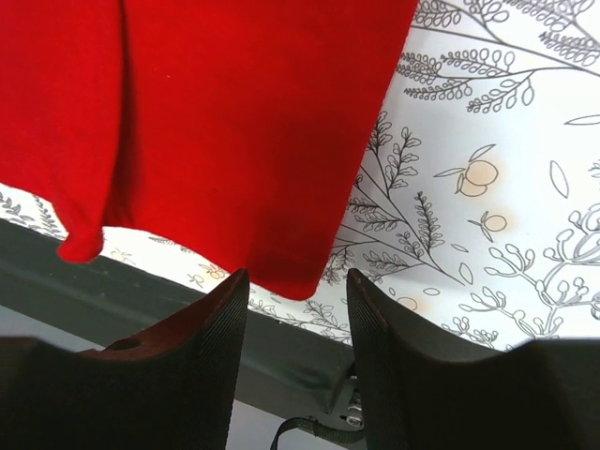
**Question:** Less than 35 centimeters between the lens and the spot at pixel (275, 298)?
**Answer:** Yes

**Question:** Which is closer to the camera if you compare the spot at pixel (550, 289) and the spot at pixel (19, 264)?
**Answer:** The spot at pixel (550, 289)

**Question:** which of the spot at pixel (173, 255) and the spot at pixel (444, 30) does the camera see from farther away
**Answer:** The spot at pixel (173, 255)

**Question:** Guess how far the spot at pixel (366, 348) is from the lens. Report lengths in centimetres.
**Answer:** 10.2 centimeters

